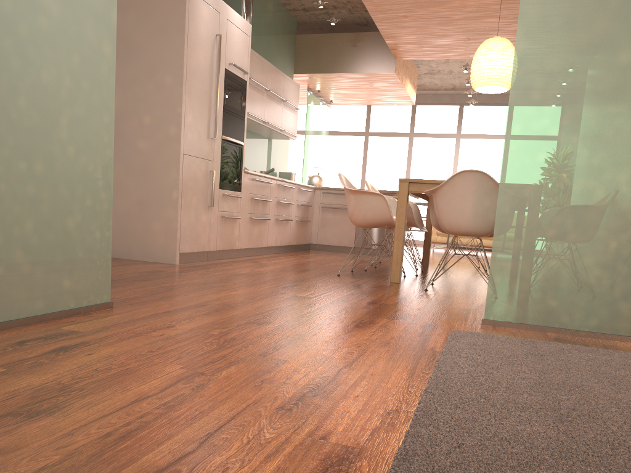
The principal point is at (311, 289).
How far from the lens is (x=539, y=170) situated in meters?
2.55

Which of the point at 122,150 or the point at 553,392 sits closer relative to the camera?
the point at 553,392

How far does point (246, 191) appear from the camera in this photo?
5601mm

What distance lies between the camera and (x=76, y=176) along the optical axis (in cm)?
216

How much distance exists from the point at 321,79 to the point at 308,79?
0.73 ft

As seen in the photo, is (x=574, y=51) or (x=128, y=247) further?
(x=128, y=247)

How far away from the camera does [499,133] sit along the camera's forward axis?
11580 millimetres

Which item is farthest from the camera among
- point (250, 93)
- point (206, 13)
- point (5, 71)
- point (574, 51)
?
point (250, 93)

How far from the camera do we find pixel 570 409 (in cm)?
141

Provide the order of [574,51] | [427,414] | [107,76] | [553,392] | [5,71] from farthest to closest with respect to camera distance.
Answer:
[574,51], [107,76], [5,71], [553,392], [427,414]

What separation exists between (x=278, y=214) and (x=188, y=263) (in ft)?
6.83

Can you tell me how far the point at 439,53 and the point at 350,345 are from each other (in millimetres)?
6532

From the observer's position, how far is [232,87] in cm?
507

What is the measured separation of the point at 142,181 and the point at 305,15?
4.87m

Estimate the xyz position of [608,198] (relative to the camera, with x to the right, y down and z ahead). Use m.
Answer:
(1.35, -0.42, 2.47)

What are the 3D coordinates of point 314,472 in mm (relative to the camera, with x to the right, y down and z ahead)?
(5, 339, 1005)

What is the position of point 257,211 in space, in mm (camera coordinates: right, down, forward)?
(-583, -846, 5915)

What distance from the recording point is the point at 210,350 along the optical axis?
5.98 ft

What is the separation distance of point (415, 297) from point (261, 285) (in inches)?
39.5

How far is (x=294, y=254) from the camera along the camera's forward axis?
663 centimetres

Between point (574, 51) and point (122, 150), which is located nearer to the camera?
point (574, 51)

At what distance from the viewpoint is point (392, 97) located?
371 inches

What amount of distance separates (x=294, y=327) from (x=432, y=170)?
34.6ft
